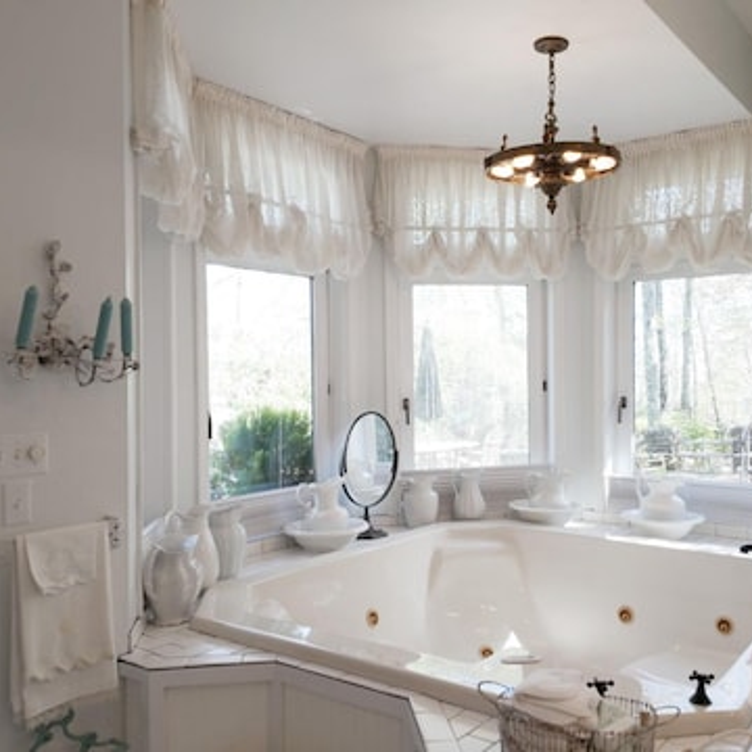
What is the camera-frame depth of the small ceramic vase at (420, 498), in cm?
356.6
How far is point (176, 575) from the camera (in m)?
2.355
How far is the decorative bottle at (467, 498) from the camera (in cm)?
368.6
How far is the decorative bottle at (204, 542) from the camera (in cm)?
256.0
